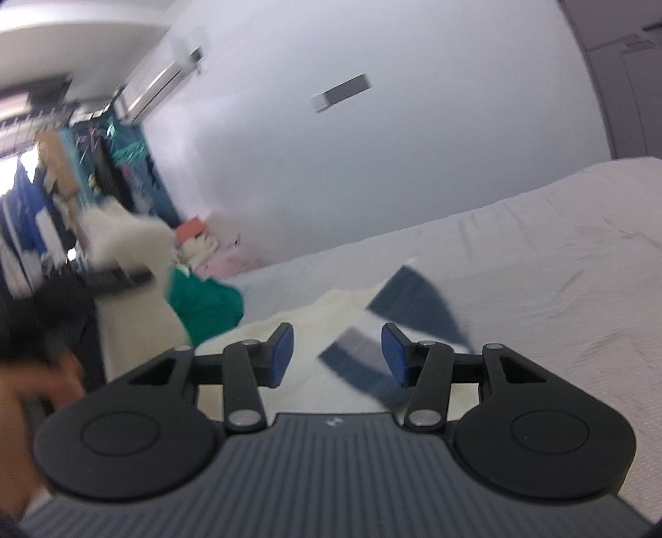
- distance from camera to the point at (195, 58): 1646mm.
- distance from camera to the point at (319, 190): 1820mm.
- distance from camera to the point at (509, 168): 1448mm.
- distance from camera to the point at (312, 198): 1853mm.
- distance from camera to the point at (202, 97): 1766mm.
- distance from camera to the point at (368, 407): 268mm.
